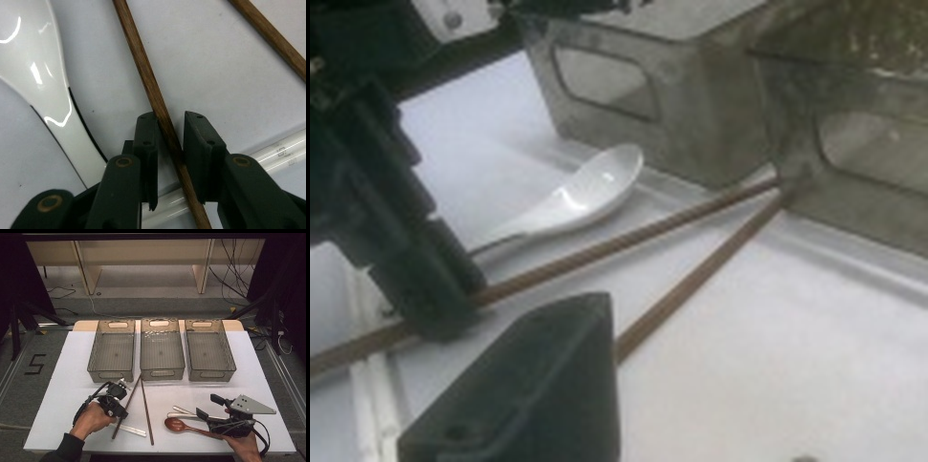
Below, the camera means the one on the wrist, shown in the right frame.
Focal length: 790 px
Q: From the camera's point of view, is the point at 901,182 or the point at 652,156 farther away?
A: the point at 652,156
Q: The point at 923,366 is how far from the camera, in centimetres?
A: approx. 24.6cm
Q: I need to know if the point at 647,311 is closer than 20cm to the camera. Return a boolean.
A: false
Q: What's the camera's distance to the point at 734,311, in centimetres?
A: approx. 30.0cm
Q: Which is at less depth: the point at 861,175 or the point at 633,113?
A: the point at 861,175
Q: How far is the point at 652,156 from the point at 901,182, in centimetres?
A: approx. 15.2cm
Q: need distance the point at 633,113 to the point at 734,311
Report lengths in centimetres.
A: approx. 14.0cm
